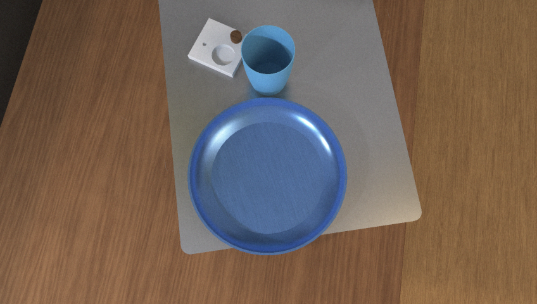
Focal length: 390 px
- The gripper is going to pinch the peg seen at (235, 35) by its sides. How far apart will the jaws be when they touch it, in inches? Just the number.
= 0.8
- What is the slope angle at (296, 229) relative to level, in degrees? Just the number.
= 23
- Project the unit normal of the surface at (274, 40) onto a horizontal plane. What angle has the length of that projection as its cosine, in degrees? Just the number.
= 4
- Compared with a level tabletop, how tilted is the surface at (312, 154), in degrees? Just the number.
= 0
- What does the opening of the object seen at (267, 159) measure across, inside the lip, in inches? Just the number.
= 9.3
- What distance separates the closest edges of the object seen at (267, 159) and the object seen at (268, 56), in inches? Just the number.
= 0.4
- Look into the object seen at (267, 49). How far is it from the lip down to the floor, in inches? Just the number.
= 3.9
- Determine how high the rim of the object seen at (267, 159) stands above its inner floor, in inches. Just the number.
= 1.2
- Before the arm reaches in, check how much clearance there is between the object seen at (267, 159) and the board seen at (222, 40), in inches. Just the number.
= 2.4
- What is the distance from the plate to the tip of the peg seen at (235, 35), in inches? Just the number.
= 0.4
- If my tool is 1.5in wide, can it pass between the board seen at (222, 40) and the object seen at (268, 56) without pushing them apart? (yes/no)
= No
